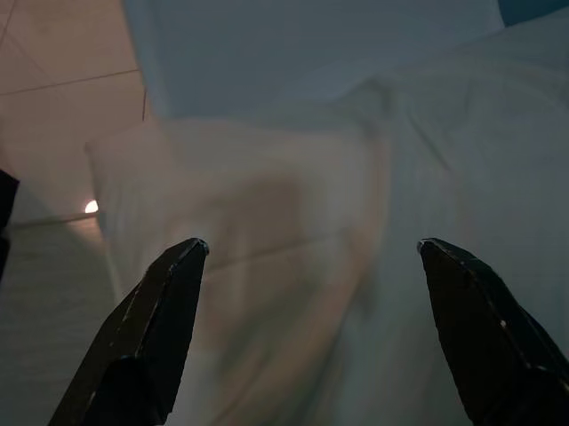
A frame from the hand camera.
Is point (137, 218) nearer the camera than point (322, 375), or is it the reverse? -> point (322, 375)
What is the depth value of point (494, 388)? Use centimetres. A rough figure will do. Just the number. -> 7
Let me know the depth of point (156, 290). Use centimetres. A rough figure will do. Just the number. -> 8
